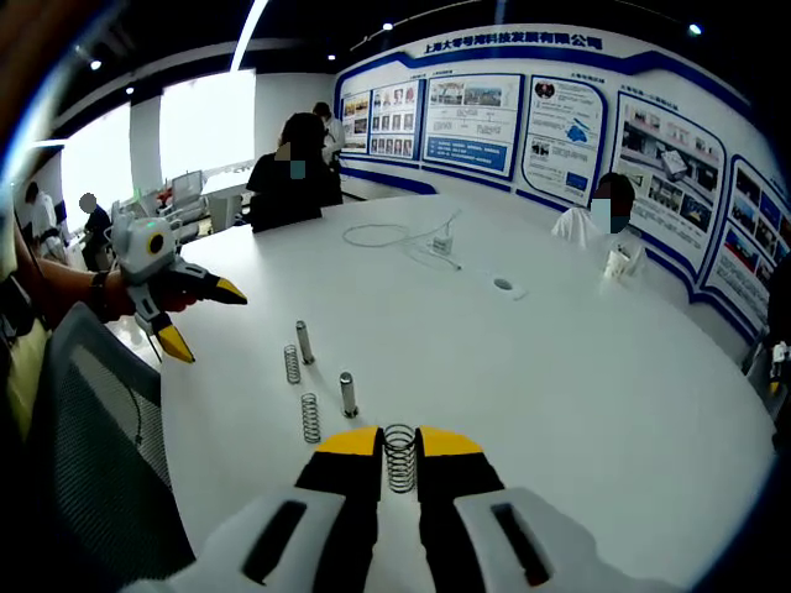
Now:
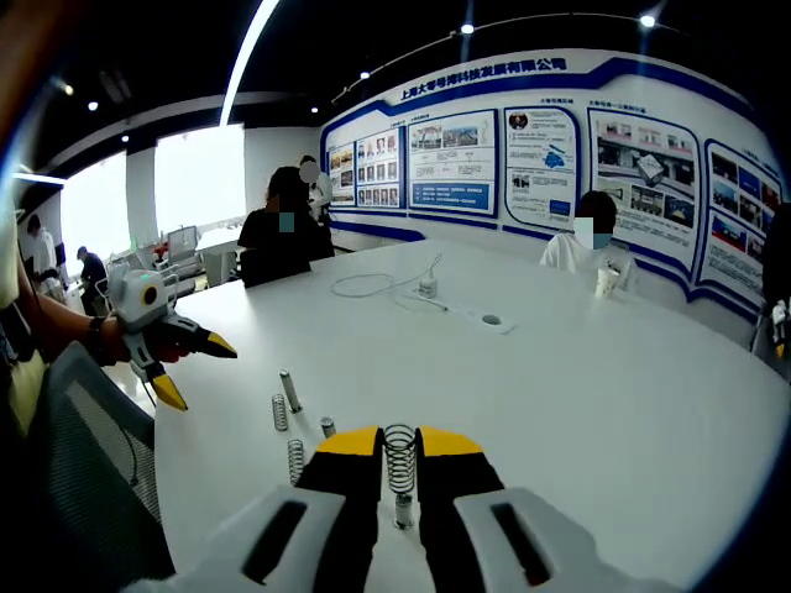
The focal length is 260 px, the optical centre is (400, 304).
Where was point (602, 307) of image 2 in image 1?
[611, 290]
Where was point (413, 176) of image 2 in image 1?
[429, 129]
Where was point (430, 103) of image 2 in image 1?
[454, 59]
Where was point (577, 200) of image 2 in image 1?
[596, 178]
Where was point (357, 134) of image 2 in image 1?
[375, 83]
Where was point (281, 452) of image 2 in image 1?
[294, 407]
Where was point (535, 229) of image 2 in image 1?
[549, 198]
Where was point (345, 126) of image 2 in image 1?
[362, 74]
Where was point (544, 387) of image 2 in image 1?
[550, 359]
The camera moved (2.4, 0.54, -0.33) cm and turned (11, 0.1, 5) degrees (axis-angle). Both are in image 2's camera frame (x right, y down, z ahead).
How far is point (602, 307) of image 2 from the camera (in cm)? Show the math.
In image 1: (611, 290)
Lens distortion: too large to triangulate
Estimated depth ≈ 54.5 cm
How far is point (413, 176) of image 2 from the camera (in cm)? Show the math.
In image 1: (429, 129)
Lens distortion: too large to triangulate
Estimated depth ≈ 278.0 cm
